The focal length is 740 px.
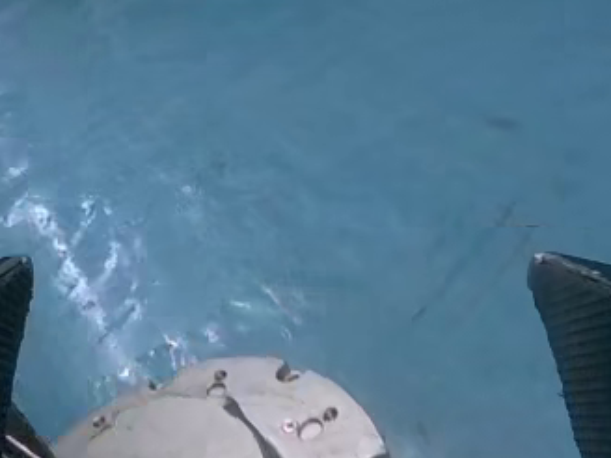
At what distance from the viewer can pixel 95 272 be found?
260 millimetres

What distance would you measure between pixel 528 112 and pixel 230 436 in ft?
0.617

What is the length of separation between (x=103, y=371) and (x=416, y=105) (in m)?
0.157

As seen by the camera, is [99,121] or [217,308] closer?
[217,308]

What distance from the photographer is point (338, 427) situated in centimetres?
13.8

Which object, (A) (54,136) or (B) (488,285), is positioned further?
(A) (54,136)

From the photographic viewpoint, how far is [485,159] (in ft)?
0.856

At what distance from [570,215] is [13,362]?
181mm

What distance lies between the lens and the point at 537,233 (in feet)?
0.750

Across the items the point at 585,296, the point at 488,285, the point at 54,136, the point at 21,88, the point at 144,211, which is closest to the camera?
the point at 585,296

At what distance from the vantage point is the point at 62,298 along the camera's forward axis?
0.832ft

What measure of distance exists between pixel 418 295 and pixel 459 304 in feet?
0.039

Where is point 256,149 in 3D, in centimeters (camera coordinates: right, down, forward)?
(-2.0, -3.2, 29.8)

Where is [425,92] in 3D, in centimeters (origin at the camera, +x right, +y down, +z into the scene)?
(4.7, -5.5, 29.9)

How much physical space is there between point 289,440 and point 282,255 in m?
0.114

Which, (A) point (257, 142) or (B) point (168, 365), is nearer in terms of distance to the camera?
(B) point (168, 365)

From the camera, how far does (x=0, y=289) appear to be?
9.1 cm

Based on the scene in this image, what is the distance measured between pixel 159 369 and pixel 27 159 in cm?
16.7

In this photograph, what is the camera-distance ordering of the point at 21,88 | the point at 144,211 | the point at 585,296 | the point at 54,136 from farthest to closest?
the point at 21,88, the point at 54,136, the point at 144,211, the point at 585,296

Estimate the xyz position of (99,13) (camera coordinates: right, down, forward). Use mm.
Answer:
(-134, -141, 462)

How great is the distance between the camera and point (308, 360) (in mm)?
210

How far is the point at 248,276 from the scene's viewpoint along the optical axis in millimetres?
243

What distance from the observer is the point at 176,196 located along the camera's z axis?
285 mm
